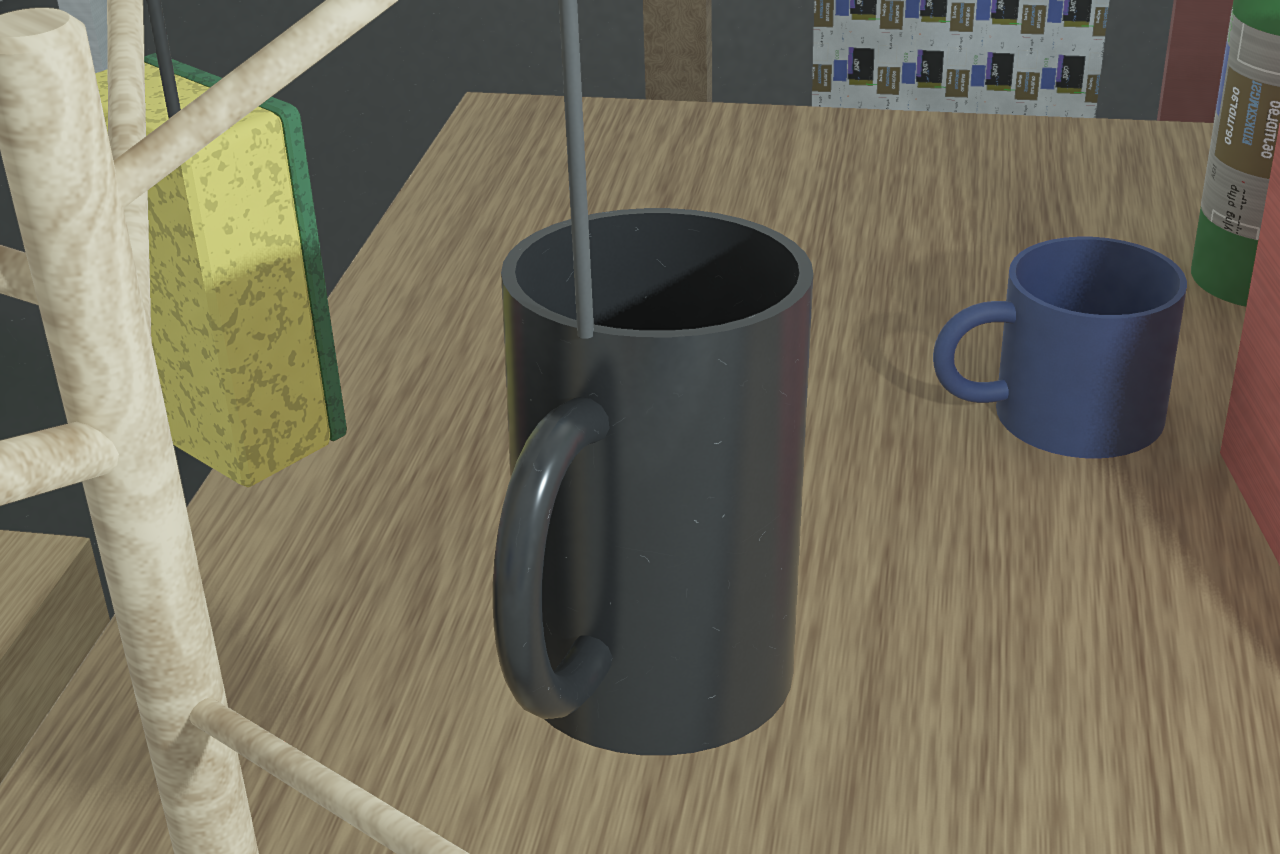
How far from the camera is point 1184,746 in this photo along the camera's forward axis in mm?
661

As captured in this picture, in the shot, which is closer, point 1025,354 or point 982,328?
point 1025,354

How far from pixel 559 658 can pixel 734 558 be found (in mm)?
50

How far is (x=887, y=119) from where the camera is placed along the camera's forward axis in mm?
1164

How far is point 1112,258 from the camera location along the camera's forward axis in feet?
2.787

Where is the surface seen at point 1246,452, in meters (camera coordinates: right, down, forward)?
(0.273, 0.011, 0.788)

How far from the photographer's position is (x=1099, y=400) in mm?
807

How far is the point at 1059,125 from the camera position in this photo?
1148 millimetres

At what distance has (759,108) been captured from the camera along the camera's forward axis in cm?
118.6

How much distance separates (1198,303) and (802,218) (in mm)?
235

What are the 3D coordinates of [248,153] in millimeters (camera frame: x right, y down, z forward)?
(-109, -76, 489)

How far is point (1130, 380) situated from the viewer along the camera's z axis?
0.802 meters

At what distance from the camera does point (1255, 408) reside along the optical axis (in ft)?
2.542

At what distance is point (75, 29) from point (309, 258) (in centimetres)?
24.6

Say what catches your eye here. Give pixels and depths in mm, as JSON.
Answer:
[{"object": "sponge", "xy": [239, 291], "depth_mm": 504}]

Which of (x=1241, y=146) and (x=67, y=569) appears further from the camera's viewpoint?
(x=67, y=569)

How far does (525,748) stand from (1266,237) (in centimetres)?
38.3

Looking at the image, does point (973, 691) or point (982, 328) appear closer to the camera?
point (973, 691)
